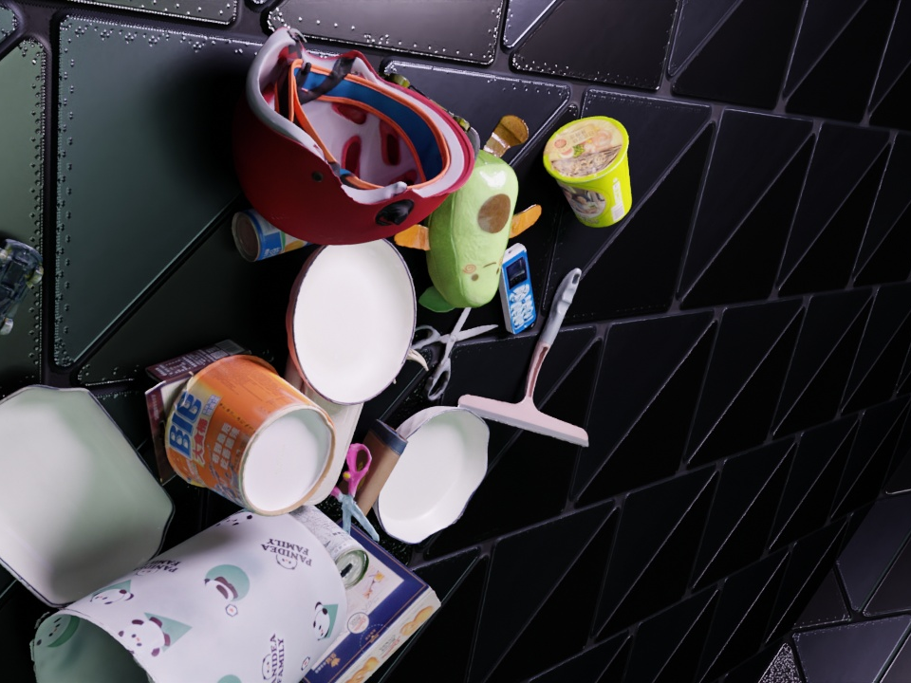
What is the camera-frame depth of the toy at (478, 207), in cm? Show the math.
Opposite edges: (520, 118), (402, 247)
Actual size across the view ≈ 21.3 cm
Apparent size = sqrt((520 - 402)^2 + (247 - 118)^2) = 175 px
Focal length ≈ 870 px
Distance from the camera = focal length * actual size / apparent size = 870 * 21.3 / 175 = 105.9 cm
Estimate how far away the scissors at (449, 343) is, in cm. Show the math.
Opposite edges: (494, 324), (432, 401)
Actual size across the view ≈ 13.4 cm
Apparent size = sqrt((494 - 432)^2 + (401 - 324)^2) = 99 px
Distance from the camera = focal length * actual size / apparent size = 870 * 13.4 / 99 = 117.8 cm
